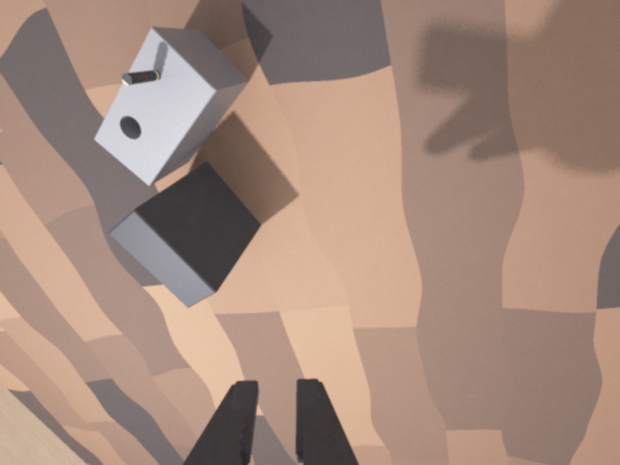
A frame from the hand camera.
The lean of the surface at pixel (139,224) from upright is 89 deg.
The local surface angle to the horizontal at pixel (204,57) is 90 deg.
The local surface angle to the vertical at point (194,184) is 0 deg.
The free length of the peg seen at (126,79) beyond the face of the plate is 2.1 cm.
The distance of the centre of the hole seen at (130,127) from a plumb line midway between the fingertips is 12.1 cm.
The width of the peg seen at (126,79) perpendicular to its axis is 0.5 cm.
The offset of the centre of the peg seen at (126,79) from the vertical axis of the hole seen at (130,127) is 3.3 cm.
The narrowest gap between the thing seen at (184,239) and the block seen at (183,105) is 0.7 cm.
